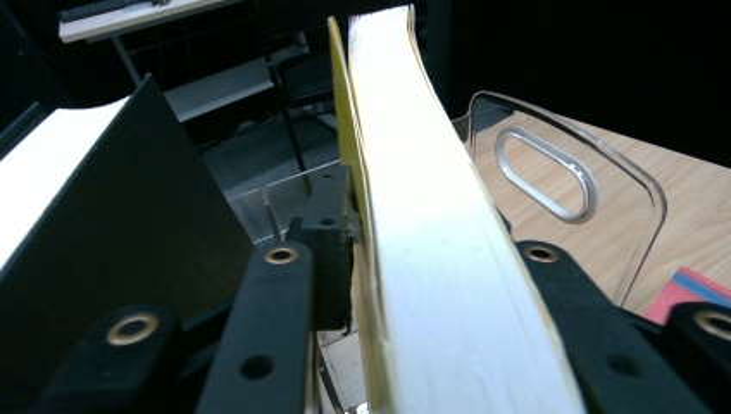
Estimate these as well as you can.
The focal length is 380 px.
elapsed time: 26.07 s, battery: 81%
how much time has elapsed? 26.07 s have elapsed.
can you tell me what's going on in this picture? a black gripper has a thick book with a yellowish cover between its jaws, with a clear plastic bin behind it, a wooden surface on the right and a dark room with a white desk in the background.
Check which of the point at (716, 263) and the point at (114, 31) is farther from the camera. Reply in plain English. My answer is the point at (114, 31).
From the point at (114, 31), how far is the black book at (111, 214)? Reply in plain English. I'd say 1.294 m.
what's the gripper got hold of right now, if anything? it's holding a thick book with white pages and a yellowish cover.
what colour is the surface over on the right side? it's a light wood brown.
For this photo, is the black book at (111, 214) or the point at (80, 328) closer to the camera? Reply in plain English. The point at (80, 328) is nearer.
